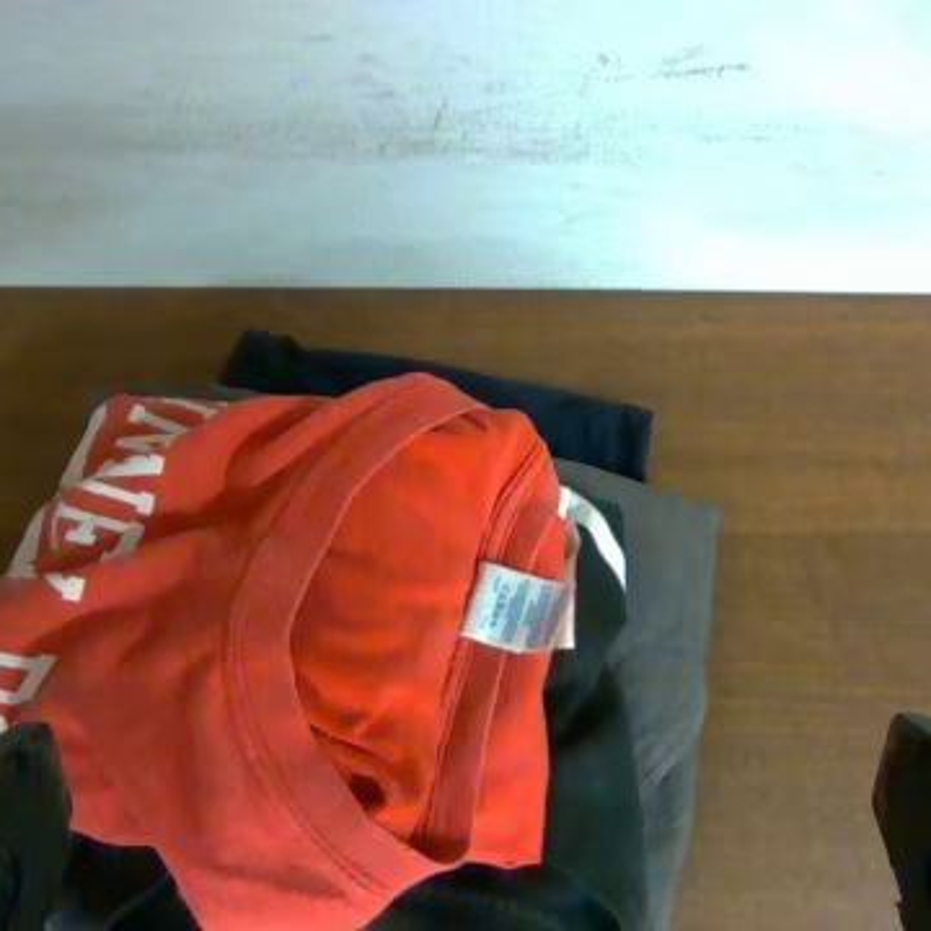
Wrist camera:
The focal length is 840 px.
the grey garment at (x=658, y=658) approach-axis distance ahead of gripper: 221 millimeters
remaining TCP advance to the black garment at (x=598, y=430): 345 millimeters
fingertip-to-black garment at (x=598, y=430) lateral offset: Right by 64 millimeters
